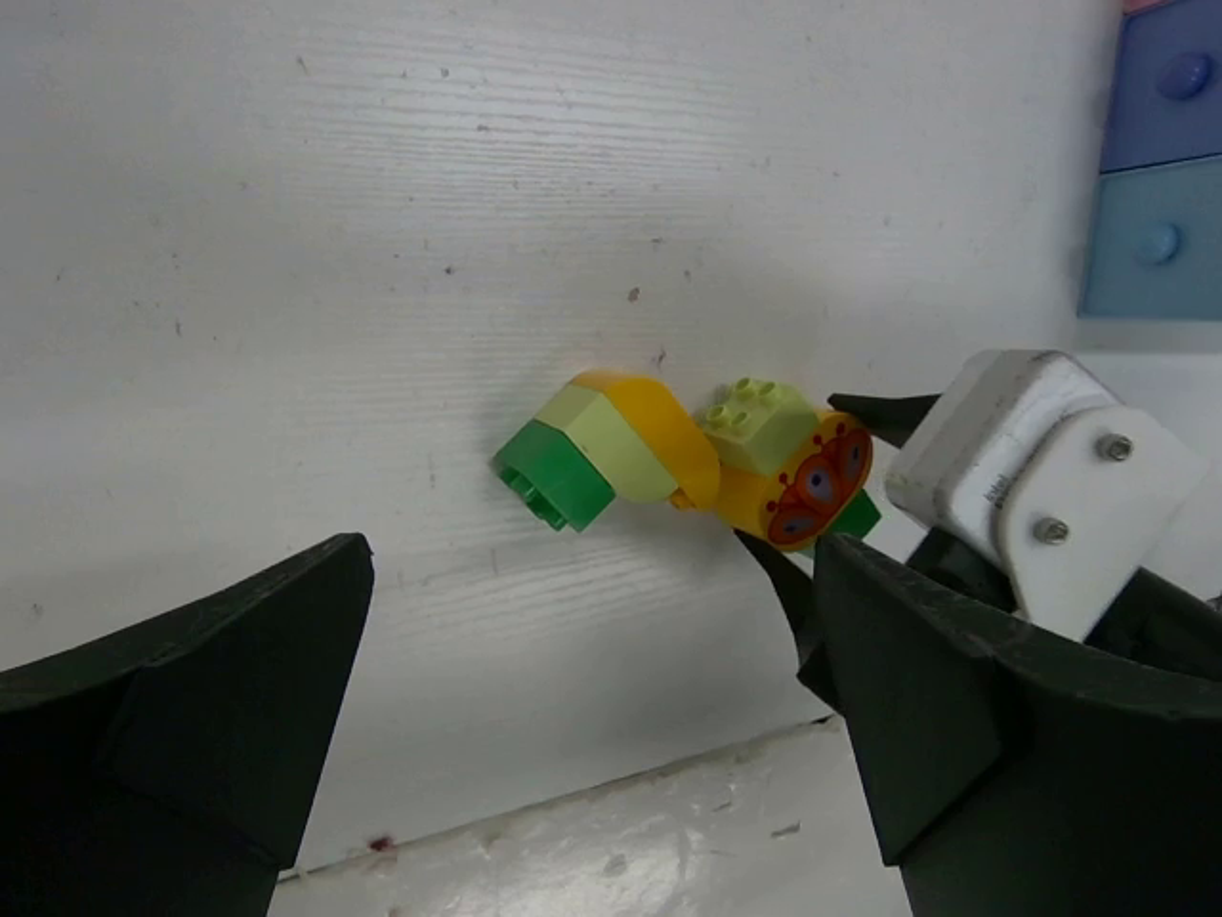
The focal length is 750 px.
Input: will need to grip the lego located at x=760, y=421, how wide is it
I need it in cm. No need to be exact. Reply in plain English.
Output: Width-wise, the lego located at x=760, y=421 comes in at 4cm.
